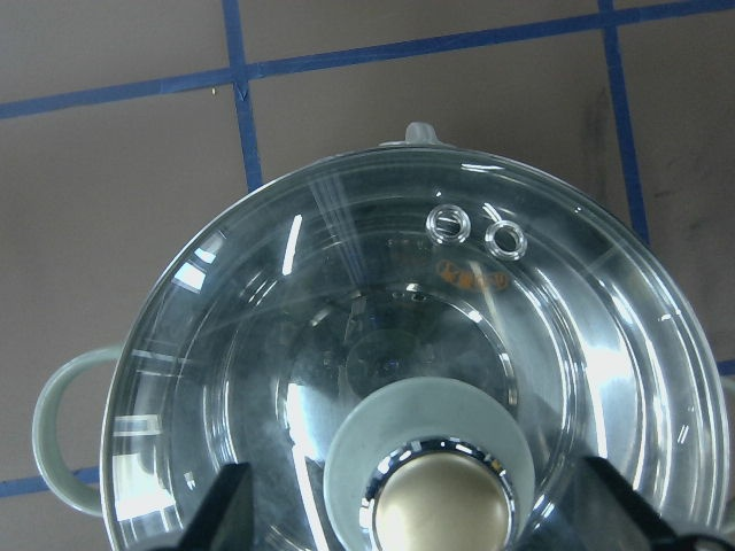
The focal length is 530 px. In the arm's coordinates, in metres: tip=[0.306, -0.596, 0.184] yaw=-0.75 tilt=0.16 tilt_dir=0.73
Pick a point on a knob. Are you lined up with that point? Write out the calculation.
Knob: pixel (442, 510)
Spot straight below the gripper: (410, 471)
Gap right in the image ≈ 0.006 m
Gap up in the image ≈ -0.004 m
Image right, in the arm's axes = (cos(yaw), sin(yaw)) = (cos(-0.75), sin(-0.75)) = (0.732, -0.682)
Image up, in the arm's axes = (-sin(yaw), cos(yaw)) = (0.682, 0.732)
Move = gap right × image right + gap up × image up = 0.006 × (0.732, -0.682) + (-0.004) × (0.682, 0.732) = (0.002, -0.007) m
New position = tip + move = (0.306, -0.596) + (0.002, -0.007) = (0.308, -0.603) m
Length of the move = √(0.002² + (-0.007)²) = 0.007 m
Lined up (within 0.02 m)? 0.007 < 0.02, so yes
